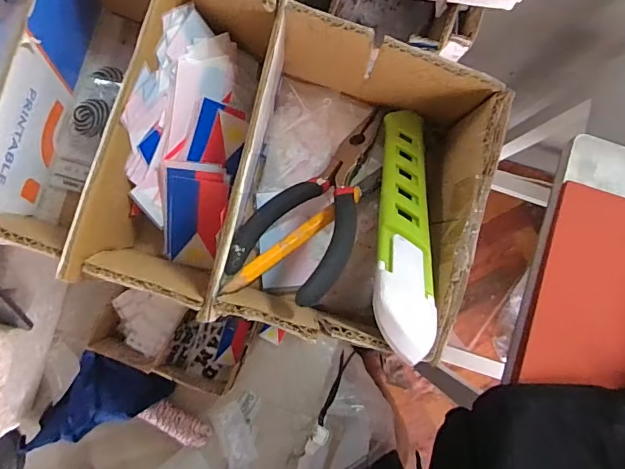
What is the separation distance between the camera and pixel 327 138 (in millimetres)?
287

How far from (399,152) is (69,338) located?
532 mm

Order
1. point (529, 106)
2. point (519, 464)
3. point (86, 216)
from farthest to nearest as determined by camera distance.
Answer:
point (529, 106) → point (519, 464) → point (86, 216)

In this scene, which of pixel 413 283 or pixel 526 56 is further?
pixel 526 56

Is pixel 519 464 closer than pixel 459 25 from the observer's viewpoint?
Yes

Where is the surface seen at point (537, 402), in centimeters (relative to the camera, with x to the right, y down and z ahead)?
(23.5, 17.5, 47.7)

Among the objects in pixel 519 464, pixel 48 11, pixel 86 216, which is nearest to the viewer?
pixel 86 216

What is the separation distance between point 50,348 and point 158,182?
0.455 meters

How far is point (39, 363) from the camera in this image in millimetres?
570

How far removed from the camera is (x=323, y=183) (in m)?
0.256

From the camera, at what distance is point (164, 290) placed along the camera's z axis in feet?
0.696

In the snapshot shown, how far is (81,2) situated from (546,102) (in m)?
0.915

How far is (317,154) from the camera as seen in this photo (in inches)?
11.20

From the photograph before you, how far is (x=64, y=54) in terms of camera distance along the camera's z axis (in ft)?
0.844

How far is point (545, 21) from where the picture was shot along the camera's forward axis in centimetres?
82.5

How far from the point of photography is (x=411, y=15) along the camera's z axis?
448 mm

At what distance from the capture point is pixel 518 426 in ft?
1.556

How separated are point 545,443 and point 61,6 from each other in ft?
1.781

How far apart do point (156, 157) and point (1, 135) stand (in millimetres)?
73

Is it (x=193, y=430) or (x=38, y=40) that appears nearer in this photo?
(x=38, y=40)

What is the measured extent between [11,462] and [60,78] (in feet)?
1.763

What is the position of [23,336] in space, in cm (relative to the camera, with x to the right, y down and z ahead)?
(-32.5, 11.4, 51.5)

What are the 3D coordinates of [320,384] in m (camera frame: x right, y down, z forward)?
(0.011, 0.200, 0.612)
